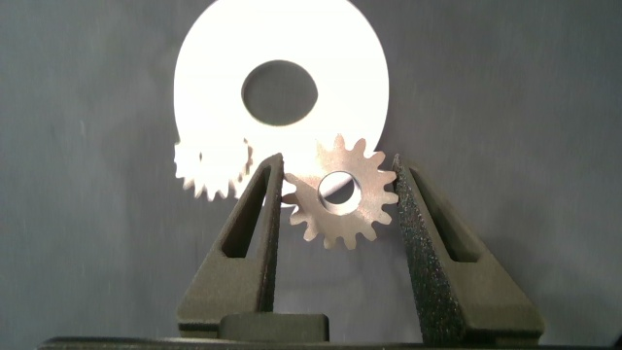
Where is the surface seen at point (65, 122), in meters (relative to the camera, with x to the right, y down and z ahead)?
(-0.165, -0.035, 0.210)

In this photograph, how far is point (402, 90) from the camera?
0.667 ft

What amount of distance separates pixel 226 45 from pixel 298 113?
0.204 feet

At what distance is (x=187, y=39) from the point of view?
0.20m

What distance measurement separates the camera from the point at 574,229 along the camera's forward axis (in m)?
0.20

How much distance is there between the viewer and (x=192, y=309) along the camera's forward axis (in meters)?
0.07

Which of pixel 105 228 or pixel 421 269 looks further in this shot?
pixel 105 228

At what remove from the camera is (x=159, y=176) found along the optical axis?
210 millimetres

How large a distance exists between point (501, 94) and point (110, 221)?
273 mm

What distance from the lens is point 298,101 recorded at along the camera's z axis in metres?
0.20

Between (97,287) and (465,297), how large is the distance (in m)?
0.24

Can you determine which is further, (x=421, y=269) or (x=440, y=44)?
(x=440, y=44)

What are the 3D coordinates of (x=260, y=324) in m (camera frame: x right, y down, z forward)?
(-0.010, 0.029, 0.060)

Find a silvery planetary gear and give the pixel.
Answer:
[339, 191]

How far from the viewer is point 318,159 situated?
0.11m

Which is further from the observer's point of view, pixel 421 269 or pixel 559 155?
pixel 559 155

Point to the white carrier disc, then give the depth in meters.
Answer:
(282, 87), 0.204 meters

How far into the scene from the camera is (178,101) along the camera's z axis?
7.91 inches

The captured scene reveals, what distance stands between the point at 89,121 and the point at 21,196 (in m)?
0.07
